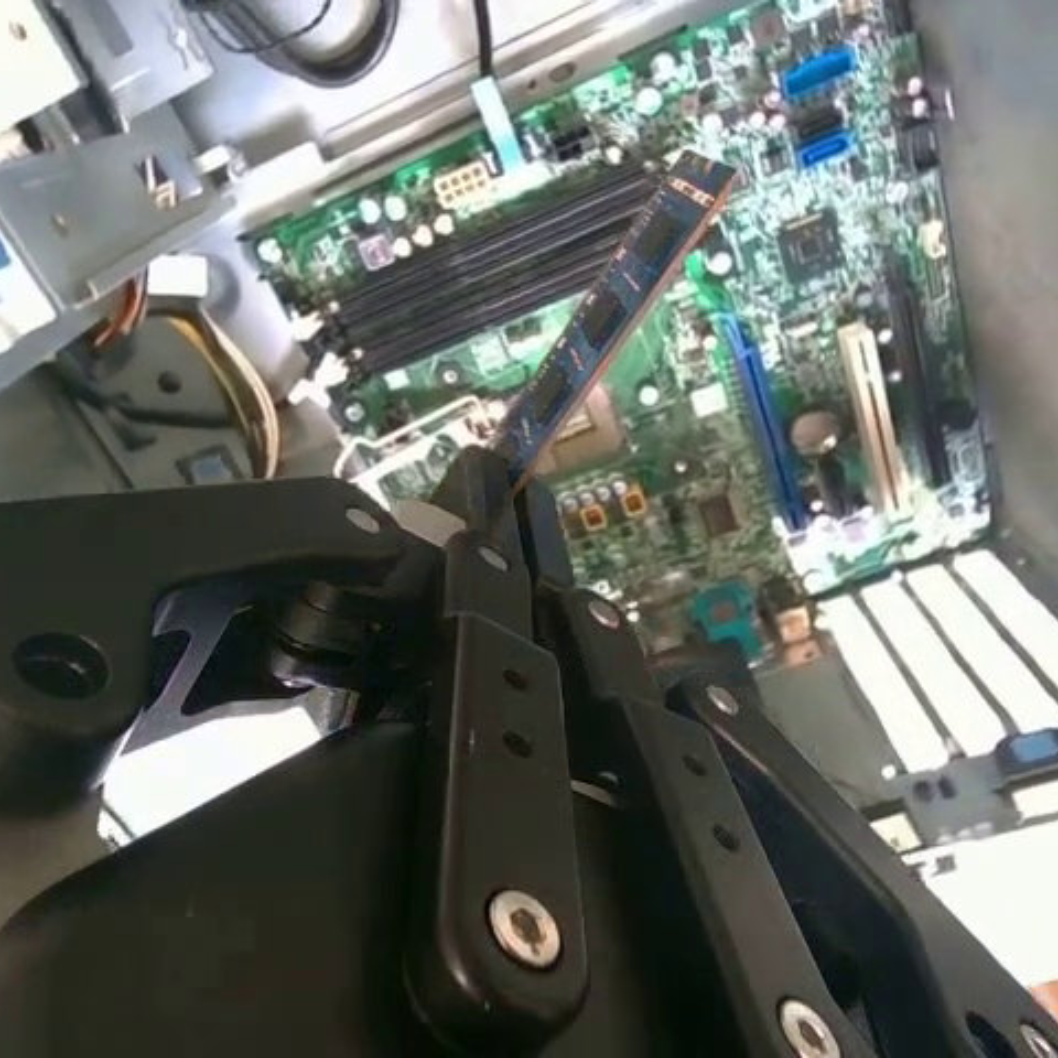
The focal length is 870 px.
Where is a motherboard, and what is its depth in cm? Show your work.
Position in the image: (772, 450)
Opposite edges: (559, 93), (804, 658)
Span in the image = sqrt((804 - 559)^2 + (658 - 93)^2) = 616 px
Real span ≈ 25.3 cm
Depth = focal length * real span / span in the image = 870 * 25.3 / 616 = 35.7 cm
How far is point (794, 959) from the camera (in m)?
0.070
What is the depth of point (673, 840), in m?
0.078
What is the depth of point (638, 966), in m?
0.072
